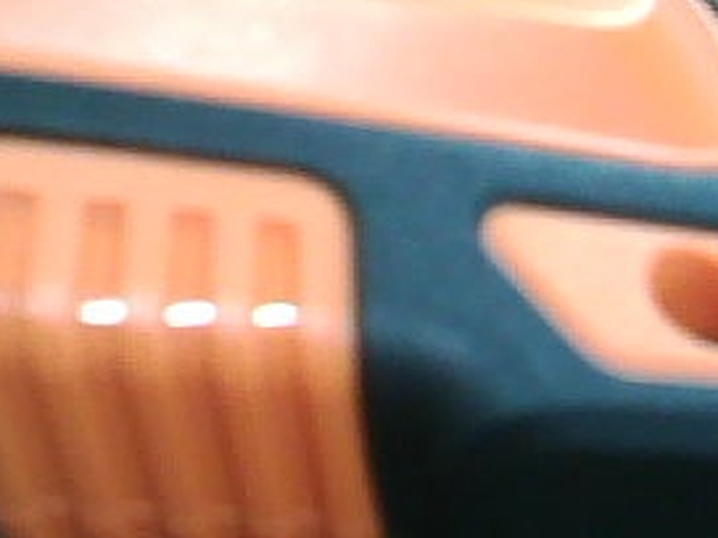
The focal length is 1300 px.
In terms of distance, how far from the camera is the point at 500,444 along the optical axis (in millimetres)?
60

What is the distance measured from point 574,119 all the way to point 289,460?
23 mm

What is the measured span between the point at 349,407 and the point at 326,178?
0.011 meters

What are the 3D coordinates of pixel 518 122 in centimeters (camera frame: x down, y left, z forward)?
(-0.8, -0.8, 6.8)

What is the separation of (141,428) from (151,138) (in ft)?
0.044

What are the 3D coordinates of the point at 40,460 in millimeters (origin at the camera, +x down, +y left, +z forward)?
(9, 15, 63)

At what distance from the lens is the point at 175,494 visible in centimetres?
6.5

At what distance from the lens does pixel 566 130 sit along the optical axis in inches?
2.67

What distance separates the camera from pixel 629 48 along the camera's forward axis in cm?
7.3

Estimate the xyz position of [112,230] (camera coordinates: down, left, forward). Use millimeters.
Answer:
(-2, 11, 61)

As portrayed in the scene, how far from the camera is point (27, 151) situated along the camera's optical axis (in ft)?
0.204

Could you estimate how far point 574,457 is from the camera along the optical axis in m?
0.060

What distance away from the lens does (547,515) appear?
62 mm

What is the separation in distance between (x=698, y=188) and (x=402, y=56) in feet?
0.056

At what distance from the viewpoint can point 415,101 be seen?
0.221 feet

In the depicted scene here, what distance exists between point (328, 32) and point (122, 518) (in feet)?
0.087

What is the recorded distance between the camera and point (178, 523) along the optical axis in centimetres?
6.6
